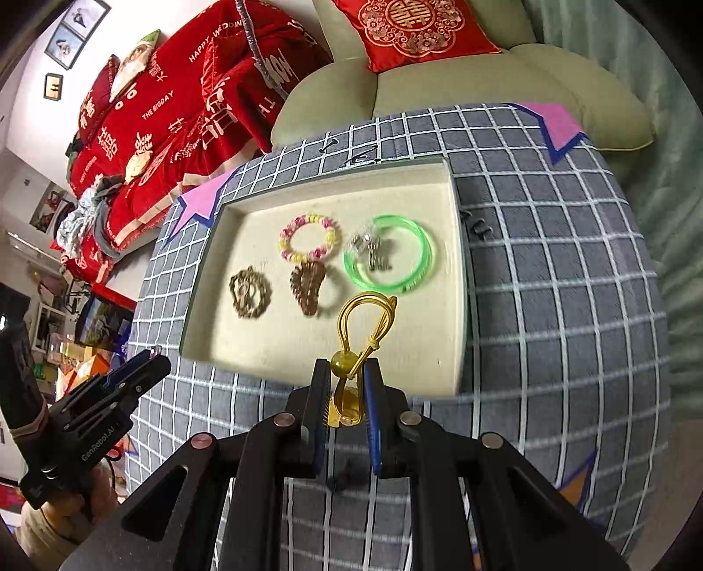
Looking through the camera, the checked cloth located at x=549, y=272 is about 18.5 centimetres away.
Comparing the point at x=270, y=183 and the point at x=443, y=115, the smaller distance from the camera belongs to the point at x=443, y=115.
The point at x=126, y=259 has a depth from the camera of 176.0 centimetres.
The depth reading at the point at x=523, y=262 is 19.7 centimetres.
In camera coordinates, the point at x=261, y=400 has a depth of 24.9 centimetres.
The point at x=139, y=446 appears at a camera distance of 30.6 centimetres.
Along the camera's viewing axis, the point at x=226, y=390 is 26.9 centimetres out.
